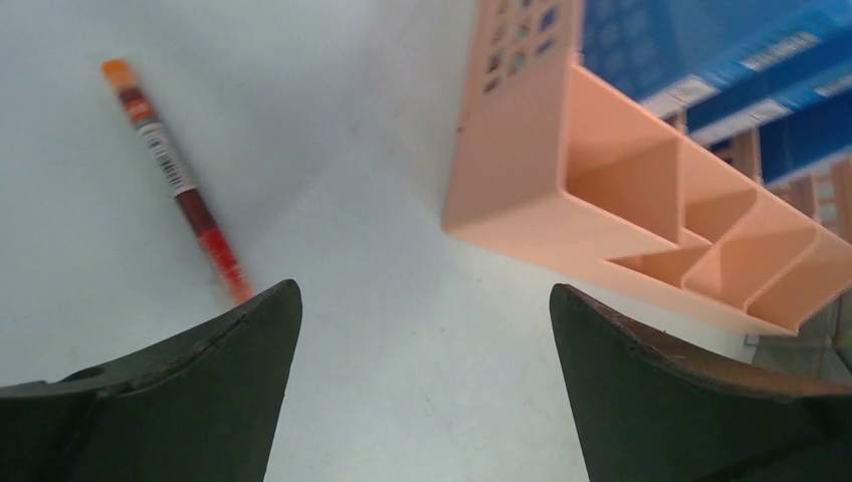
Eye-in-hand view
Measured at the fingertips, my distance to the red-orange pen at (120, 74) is 14.9 cm.
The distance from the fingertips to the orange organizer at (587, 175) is 16.6 cm.
